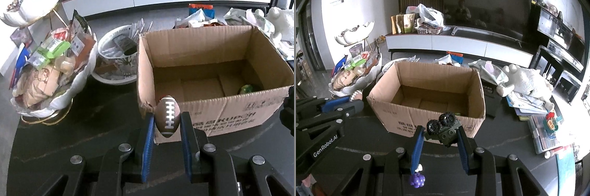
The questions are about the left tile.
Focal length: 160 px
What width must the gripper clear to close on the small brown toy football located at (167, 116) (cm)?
1.9cm

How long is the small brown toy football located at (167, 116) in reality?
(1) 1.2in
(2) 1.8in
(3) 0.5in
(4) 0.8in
1

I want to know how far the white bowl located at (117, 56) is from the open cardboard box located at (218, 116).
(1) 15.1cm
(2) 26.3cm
2

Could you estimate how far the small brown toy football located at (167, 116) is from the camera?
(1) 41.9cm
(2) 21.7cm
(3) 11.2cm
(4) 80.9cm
3

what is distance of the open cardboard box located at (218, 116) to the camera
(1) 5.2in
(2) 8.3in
2

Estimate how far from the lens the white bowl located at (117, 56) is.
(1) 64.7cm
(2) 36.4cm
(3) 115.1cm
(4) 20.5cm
2

